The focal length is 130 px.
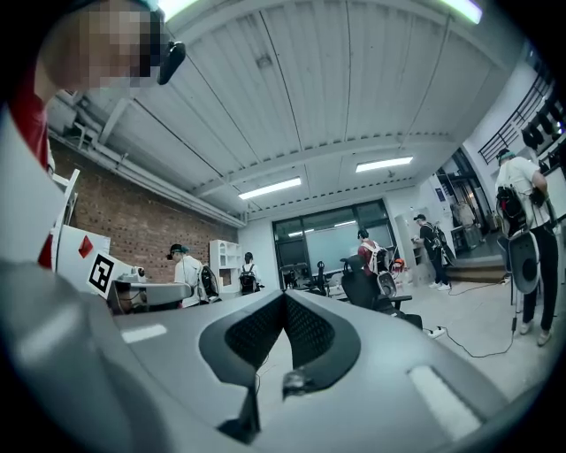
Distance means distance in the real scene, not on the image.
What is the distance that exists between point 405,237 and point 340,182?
2.151m

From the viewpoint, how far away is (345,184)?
10.446ft

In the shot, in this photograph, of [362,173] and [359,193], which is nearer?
[362,173]

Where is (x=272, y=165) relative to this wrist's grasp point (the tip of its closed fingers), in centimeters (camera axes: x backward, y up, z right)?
(-195.1, 99.7, -19.2)

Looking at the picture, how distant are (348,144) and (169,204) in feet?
10.753

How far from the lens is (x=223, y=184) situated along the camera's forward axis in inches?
88.97

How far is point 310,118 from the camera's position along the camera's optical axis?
1.437 metres

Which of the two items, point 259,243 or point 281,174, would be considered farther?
point 259,243

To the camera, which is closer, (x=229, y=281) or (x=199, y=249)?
(x=199, y=249)

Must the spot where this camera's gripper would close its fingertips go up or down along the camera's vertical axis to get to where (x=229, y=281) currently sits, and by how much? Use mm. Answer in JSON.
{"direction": "down", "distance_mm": 1461}

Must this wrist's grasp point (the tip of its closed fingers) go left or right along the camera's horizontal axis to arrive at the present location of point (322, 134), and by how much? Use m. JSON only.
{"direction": "right", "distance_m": 0.556}

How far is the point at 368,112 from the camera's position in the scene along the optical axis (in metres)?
1.318

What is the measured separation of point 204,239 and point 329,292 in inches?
118.59

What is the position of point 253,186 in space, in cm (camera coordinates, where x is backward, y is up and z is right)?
(-279.0, 81.9, -68.8)

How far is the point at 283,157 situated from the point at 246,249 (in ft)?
9.644

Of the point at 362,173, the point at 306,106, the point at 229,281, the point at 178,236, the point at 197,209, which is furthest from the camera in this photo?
the point at 229,281

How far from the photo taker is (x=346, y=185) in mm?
3215

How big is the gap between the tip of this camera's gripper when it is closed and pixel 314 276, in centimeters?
385.9

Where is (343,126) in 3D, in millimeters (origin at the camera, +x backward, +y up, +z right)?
(-1560, 1398, 835)

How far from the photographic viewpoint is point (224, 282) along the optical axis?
2.973 m

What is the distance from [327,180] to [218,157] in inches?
91.71

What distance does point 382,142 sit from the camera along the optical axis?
1673mm

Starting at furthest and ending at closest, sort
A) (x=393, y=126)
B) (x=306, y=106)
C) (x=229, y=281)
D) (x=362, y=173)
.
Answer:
1. (x=229, y=281)
2. (x=362, y=173)
3. (x=393, y=126)
4. (x=306, y=106)

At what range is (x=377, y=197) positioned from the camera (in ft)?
11.375

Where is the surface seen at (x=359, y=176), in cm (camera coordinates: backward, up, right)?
(-286.2, 114.0, 178.9)

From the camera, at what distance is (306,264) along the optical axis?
11.820ft

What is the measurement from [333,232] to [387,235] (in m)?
1.608
